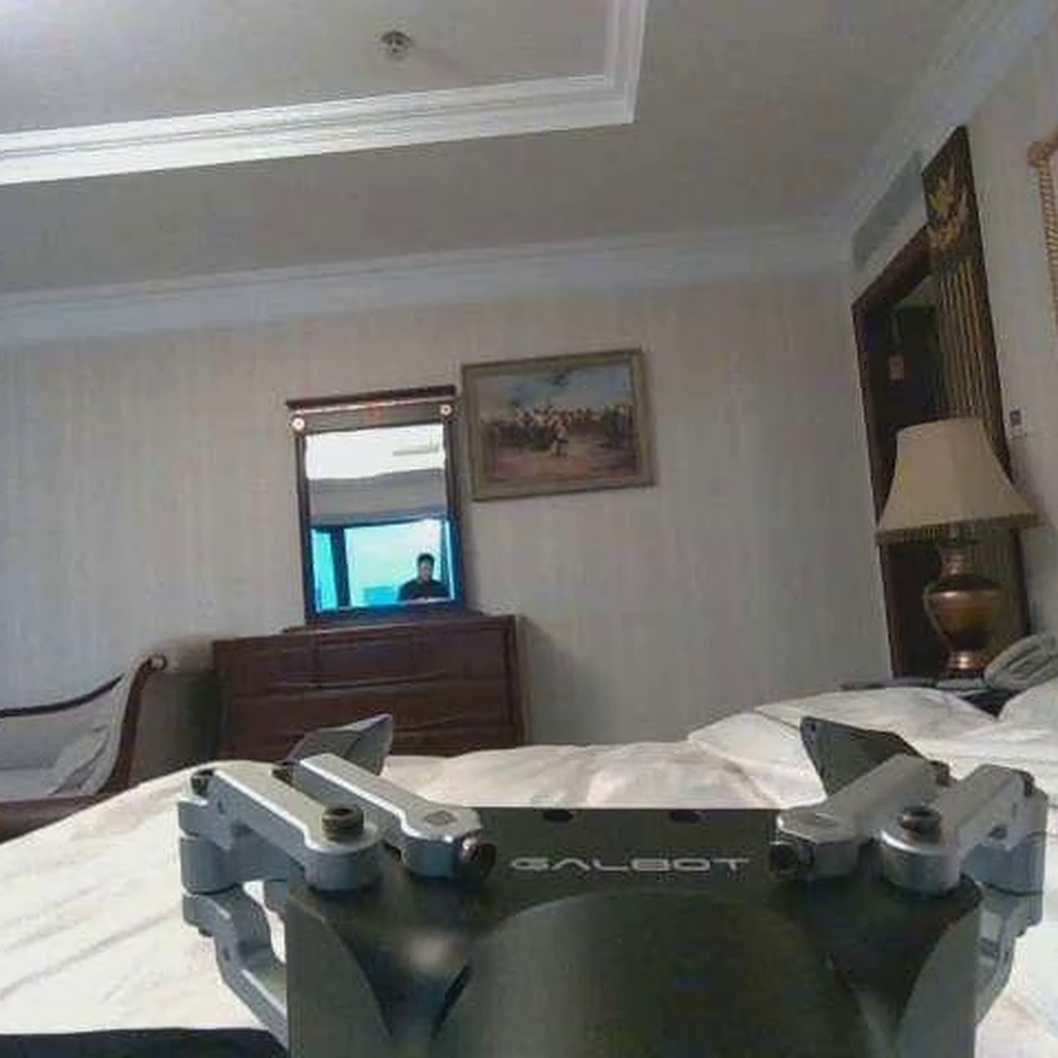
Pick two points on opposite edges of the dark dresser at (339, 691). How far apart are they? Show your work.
Actual span ~ 112.3 cm
Edges: (221, 701), (518, 678)
Span in pixels = sqrt((518 - 221)**2 + (701 - 678)**2) = 298 px
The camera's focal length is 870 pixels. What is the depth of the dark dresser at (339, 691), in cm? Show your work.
Distance from the camera = focal length * actual span / span in pixels = 870 * 112.3 / 298 = 327.9 cm
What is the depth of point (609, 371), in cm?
378.8
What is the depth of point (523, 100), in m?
2.843
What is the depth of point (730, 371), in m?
3.781
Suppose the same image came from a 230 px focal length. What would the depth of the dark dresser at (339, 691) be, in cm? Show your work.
Distance from the camera = focal length * actual span / span in pixels = 230 * 112.3 / 298 = 86.7 cm
